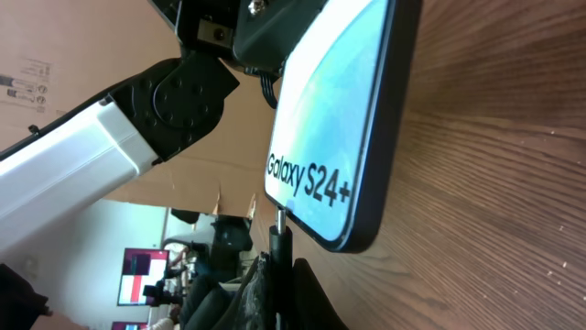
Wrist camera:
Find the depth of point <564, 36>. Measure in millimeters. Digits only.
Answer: 206
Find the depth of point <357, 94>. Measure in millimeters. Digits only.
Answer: 73
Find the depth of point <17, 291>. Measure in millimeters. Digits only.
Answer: 238
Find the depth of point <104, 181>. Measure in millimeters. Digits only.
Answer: 201
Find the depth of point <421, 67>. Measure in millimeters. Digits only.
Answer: 331
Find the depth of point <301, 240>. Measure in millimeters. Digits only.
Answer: 541
